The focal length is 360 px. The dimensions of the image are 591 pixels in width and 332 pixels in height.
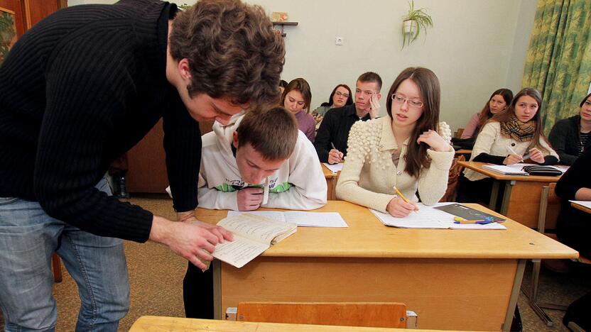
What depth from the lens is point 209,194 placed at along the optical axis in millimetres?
1281

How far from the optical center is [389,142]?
1.60 meters

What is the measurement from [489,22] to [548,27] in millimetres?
854

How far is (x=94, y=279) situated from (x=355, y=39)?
4.27 m

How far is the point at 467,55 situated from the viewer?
15.2ft

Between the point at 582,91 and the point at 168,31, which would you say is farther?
the point at 582,91

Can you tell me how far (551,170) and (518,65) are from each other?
9.56ft

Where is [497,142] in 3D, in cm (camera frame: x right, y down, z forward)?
(164, -19, 288)

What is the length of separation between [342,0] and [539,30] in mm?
2268

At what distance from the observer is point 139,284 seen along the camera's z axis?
79.2 inches

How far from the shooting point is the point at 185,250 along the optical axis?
810 millimetres

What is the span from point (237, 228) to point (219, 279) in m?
0.15

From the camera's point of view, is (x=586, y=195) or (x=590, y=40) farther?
(x=590, y=40)

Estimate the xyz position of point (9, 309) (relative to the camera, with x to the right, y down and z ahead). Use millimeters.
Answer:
(-665, 334, 827)

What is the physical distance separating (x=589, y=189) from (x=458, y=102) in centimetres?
316

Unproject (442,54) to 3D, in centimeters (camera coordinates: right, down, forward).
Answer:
(190, -144, 462)

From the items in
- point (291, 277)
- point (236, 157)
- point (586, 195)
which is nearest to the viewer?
point (291, 277)

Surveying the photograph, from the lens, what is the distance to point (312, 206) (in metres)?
1.33

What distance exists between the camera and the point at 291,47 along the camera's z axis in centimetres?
453

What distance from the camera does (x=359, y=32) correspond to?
4523 mm

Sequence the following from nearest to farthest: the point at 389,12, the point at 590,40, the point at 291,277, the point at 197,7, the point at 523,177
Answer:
1. the point at 197,7
2. the point at 291,277
3. the point at 523,177
4. the point at 590,40
5. the point at 389,12

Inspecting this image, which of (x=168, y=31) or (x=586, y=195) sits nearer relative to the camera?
(x=168, y=31)

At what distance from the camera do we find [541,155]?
103 inches
